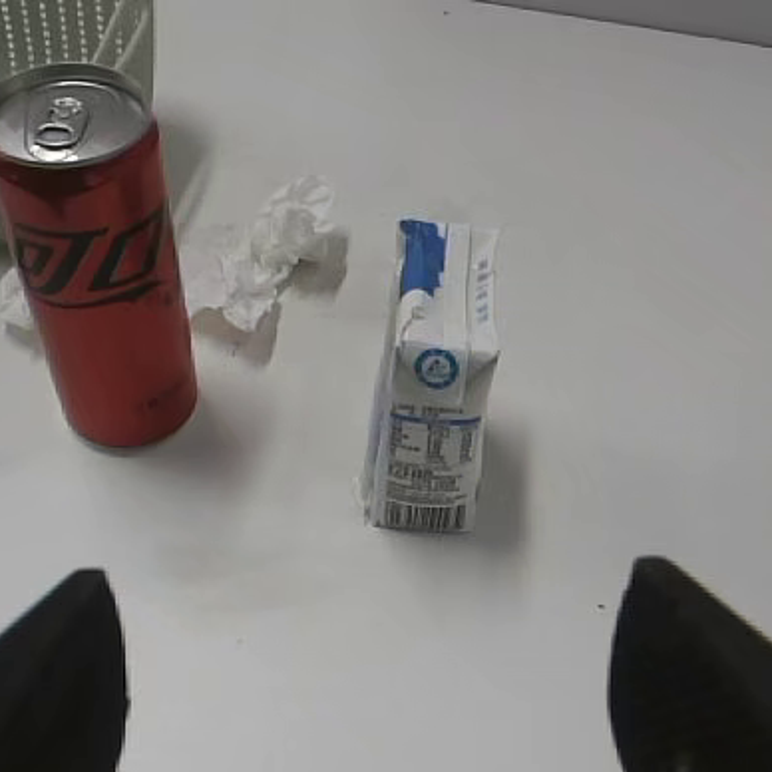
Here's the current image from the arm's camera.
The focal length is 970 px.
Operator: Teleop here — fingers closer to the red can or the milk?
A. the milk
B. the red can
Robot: A
